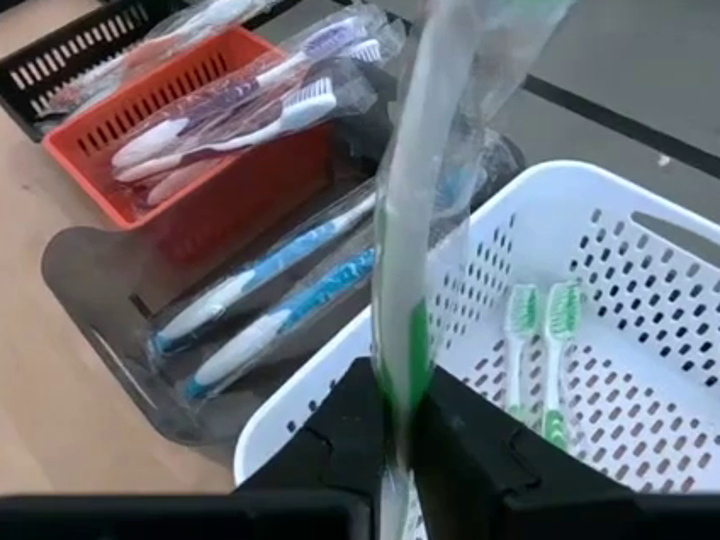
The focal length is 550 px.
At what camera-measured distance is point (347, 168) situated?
1.182ft

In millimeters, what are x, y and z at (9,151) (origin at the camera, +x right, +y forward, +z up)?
(-271, 412, 91)

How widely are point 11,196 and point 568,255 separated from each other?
1.226 feet

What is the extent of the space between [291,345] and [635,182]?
1.42 metres

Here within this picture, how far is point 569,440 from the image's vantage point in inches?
10.00

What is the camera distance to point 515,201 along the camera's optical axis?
0.24 m

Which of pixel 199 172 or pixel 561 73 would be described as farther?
pixel 561 73

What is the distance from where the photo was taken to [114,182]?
1.125 ft

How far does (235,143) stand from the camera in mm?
300

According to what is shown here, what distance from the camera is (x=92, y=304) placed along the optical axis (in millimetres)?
255

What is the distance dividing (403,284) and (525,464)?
1.22 inches

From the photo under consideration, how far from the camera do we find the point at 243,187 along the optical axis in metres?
0.31

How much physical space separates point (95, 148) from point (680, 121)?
1.64 m

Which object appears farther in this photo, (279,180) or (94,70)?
(94,70)

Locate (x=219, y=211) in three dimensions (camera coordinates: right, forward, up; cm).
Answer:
(-8.1, 31.3, 3.4)

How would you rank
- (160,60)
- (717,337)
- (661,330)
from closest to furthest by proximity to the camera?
(717,337), (661,330), (160,60)

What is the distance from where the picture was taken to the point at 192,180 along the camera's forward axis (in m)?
0.32

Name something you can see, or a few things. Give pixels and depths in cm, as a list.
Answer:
- white basket (641,284): 24.3 cm
- wrapped green toothbrush (406,320): 8.5 cm
